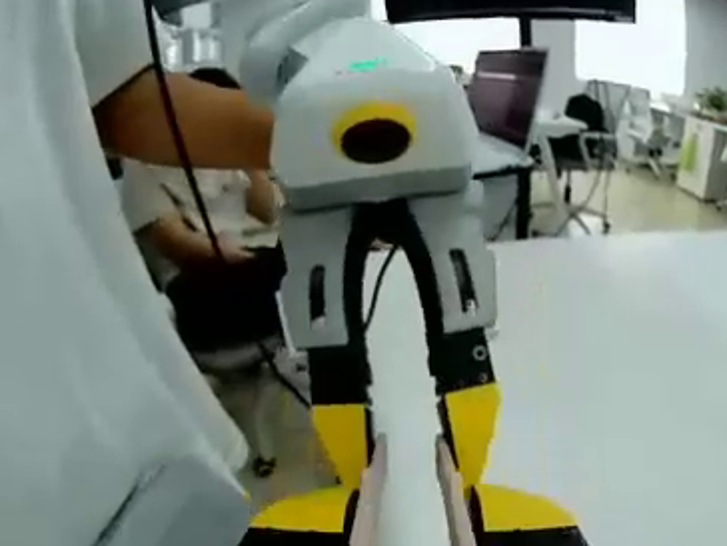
Operator: How far is the spot at column 686, row 373 from the spot at column 690, row 375 (centimeters)?
Robot: ~0.7cm.
Operator: What distance is the spot at column 608, row 527 from the camera at (centimeters)?
Robot: ~26.1cm.
Operator: From where this photo was taken, how far away is the spot at column 686, row 373 (centimeters)?
Robot: ~42.3cm.
Operator: depth of the spot at column 566, row 449 relative to the spot at column 726, row 531, how much more
(in centimeters)
Robot: ~15.4cm.
Operator: what is distance between the spot at column 708, row 423 and the spot at column 726, row 531
(in centimeters)
Robot: ~15.7cm.
Operator: The spot at column 566, row 449 is how far from the spot at column 642, row 413 (centimeters)?
Robot: ~11.4cm.
Operator: I'd like the distance from the camera to the spot at column 708, row 423. (in centimeters)
Robot: ~33.2cm.
Operator: Distance of the spot at column 642, row 413 from camera < 60cm?
Robot: Yep.
